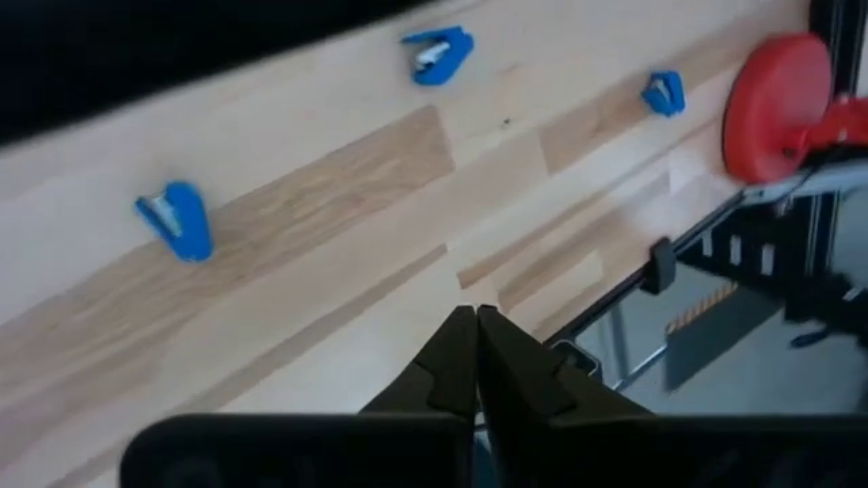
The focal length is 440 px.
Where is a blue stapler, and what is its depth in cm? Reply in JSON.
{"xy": [172, 209], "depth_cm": 20.4}
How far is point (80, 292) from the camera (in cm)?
21.0
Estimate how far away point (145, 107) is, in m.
0.202
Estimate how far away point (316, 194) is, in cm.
25.3
